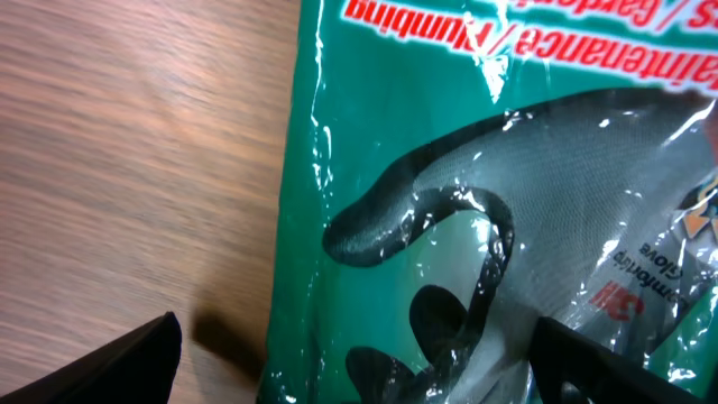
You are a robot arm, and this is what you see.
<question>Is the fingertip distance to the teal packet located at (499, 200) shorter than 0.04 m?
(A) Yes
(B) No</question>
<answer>B</answer>
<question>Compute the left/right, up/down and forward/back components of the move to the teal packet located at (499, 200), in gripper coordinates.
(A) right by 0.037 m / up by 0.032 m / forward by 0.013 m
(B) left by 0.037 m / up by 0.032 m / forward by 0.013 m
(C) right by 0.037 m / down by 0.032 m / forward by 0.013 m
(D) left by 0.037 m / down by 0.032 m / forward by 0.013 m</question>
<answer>A</answer>
